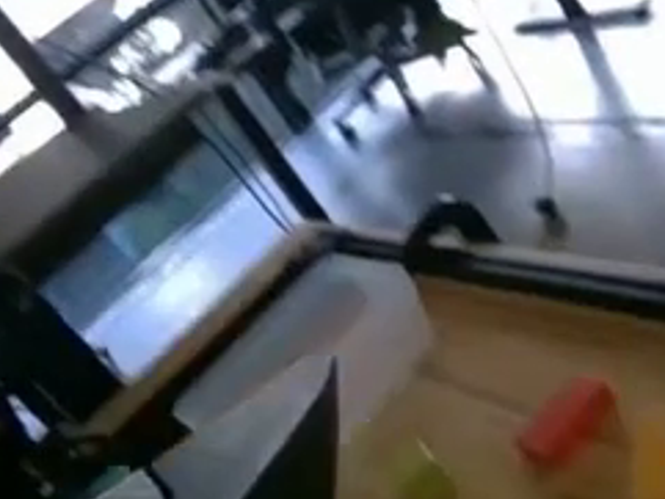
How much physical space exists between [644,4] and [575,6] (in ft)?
1.114

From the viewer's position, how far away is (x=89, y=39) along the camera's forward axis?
11.177 ft

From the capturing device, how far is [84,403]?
3.884 feet

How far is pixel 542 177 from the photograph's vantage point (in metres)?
2.601

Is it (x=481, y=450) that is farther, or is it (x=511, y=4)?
(x=511, y=4)

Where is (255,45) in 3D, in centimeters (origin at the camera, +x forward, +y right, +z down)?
(252.2, -20.7, -56.9)

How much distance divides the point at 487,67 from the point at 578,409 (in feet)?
10.501

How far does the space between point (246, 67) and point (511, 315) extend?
194.7 centimetres

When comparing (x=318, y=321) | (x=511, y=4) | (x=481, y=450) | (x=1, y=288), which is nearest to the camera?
(x=481, y=450)

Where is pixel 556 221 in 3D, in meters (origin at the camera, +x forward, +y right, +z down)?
(2.407, 0.616, -0.076)

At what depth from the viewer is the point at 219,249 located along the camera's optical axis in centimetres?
325.0

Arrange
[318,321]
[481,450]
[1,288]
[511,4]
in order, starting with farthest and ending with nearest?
1. [511,4]
2. [1,288]
3. [318,321]
4. [481,450]

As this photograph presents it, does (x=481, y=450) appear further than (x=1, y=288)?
No

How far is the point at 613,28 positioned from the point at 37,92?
2.263 meters

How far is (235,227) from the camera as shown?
3.318 m

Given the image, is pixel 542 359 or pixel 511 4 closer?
pixel 542 359

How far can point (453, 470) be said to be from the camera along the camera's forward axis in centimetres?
57.4

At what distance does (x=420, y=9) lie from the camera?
3.412m

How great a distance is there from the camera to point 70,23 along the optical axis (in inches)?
133.12

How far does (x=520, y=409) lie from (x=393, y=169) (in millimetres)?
2720

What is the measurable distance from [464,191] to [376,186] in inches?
20.10

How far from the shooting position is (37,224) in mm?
1153

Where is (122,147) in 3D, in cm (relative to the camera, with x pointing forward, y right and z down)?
(122.6, -27.4, -13.6)
